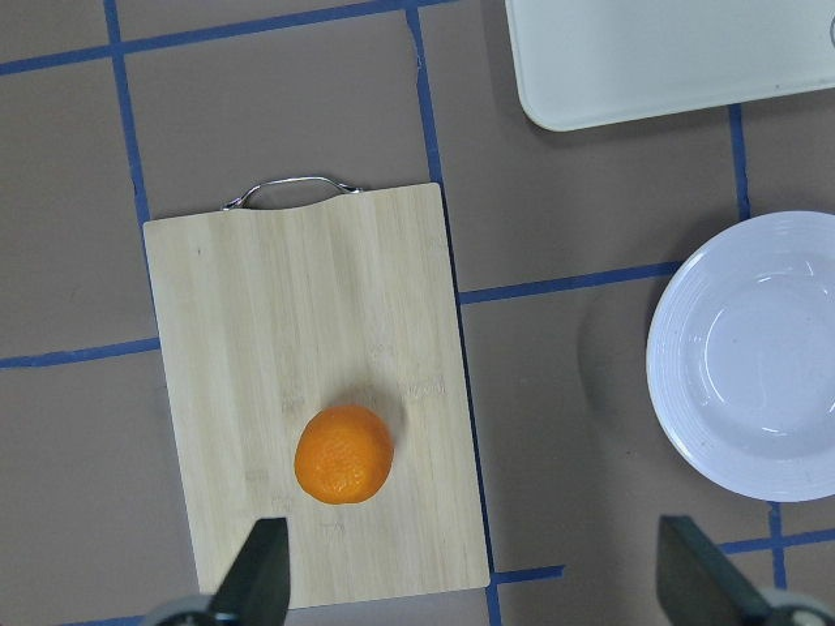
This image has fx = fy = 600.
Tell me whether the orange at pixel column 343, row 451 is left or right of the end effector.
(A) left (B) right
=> (A) left
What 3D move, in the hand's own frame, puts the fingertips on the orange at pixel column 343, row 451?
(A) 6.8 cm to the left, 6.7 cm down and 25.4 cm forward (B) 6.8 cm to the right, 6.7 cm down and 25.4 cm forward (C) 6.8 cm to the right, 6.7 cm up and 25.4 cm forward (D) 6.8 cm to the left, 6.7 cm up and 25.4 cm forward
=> (A) 6.8 cm to the left, 6.7 cm down and 25.4 cm forward
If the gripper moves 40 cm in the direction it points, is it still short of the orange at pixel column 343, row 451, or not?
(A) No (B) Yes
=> (A) No
